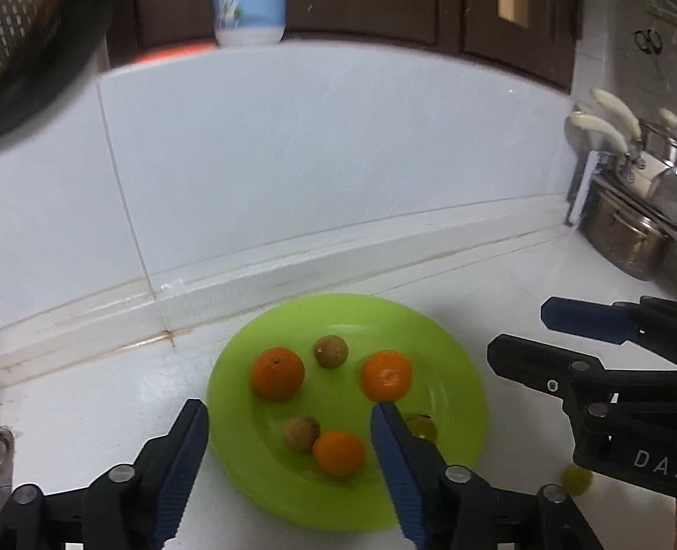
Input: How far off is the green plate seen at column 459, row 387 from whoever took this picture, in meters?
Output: ~0.265 m
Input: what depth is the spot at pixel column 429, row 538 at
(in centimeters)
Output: ~6.0 cm
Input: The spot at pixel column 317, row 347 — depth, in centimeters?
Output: ~27.9 cm
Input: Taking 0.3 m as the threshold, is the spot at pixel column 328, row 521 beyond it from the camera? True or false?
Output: false
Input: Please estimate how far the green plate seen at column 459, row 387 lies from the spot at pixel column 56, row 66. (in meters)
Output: ~0.378 m
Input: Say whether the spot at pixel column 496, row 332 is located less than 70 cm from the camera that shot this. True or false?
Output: true
